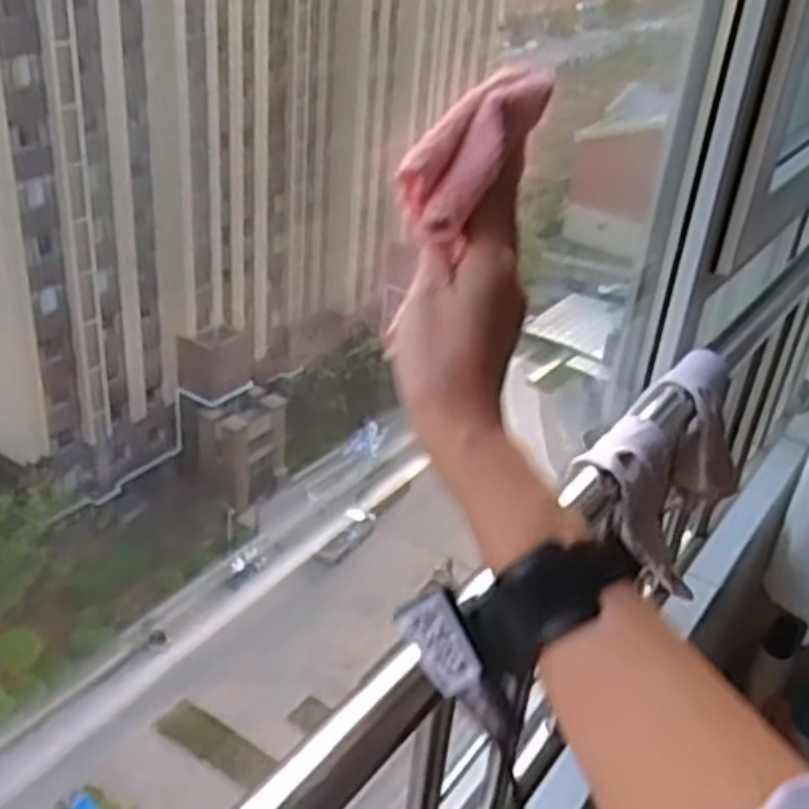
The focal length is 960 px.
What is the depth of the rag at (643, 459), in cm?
78.4
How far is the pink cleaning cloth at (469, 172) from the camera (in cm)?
46.1
